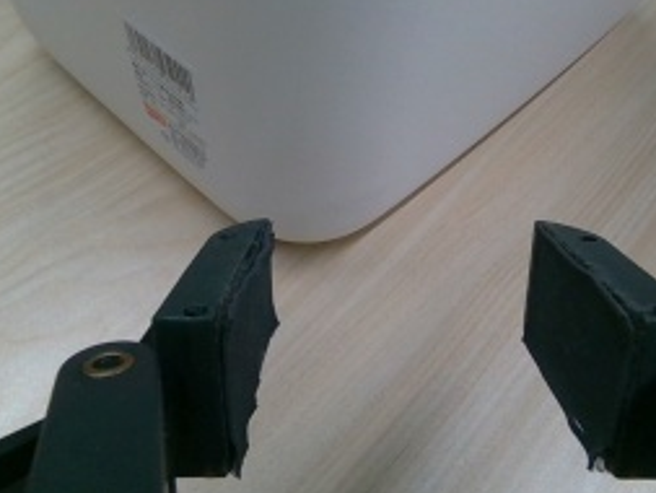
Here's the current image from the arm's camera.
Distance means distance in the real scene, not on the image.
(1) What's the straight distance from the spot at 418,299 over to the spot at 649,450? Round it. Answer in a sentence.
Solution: The spot at 649,450 lies at a distance from the spot at 418,299 of about 10 cm.
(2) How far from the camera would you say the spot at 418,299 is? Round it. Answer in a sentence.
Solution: Along the camera's viewing axis, the spot at 418,299 is 17 cm out.
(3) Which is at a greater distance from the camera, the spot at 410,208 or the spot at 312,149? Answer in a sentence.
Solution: Depth comparison of the spot at 410,208 and the spot at 312,149: the farther is the spot at 410,208.
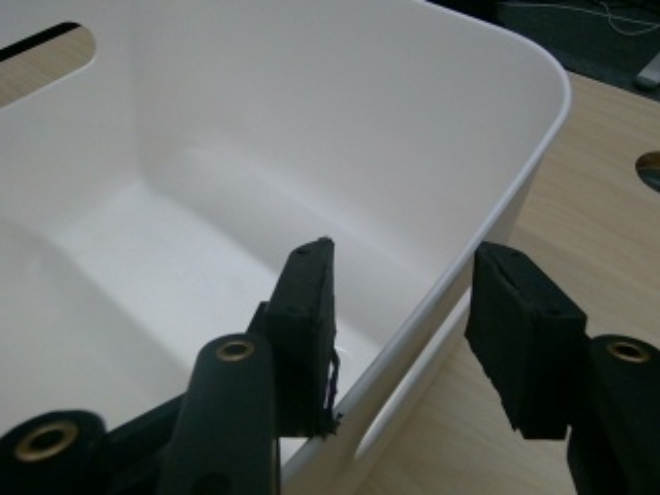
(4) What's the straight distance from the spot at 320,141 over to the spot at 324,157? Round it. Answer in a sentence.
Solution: The spot at 324,157 lies at a distance from the spot at 320,141 of about 1 cm.
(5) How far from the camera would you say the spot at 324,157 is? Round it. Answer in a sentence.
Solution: Along the camera's viewing axis, the spot at 324,157 is 28 cm out.
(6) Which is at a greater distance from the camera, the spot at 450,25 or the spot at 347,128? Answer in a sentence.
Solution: Depth comparison of the spot at 450,25 and the spot at 347,128: the farther is the spot at 347,128.
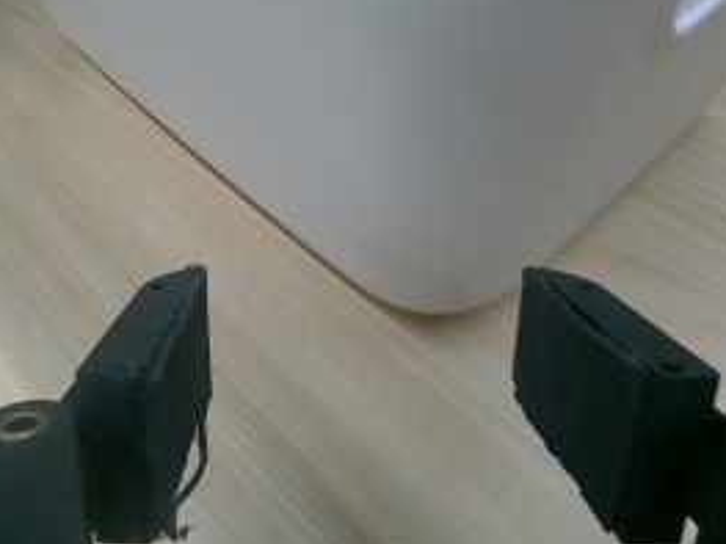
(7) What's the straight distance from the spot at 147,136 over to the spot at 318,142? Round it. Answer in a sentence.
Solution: The spot at 318,142 lies at a distance from the spot at 147,136 of about 11 cm.
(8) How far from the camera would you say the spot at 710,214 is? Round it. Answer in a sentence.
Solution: Along the camera's viewing axis, the spot at 710,214 is 21 cm out.
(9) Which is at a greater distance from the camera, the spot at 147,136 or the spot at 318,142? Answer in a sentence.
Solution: Depth comparison of the spot at 147,136 and the spot at 318,142: the farther is the spot at 147,136.
